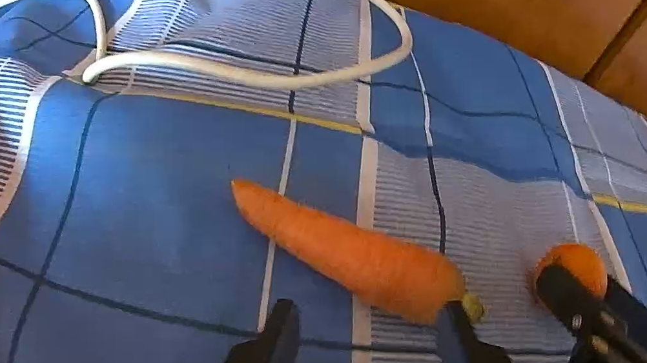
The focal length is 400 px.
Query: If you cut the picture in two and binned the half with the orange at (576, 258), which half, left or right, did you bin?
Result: right
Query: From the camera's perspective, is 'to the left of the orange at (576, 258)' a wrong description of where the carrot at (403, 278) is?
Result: no
